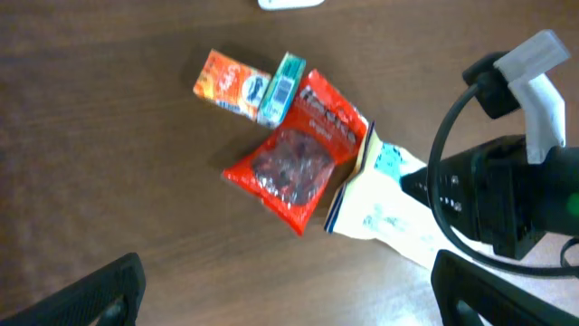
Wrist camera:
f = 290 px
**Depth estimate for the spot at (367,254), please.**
14.7 in

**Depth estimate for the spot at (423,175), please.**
9.8 in

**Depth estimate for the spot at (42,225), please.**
12.3 in

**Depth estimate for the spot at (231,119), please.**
13.9 in

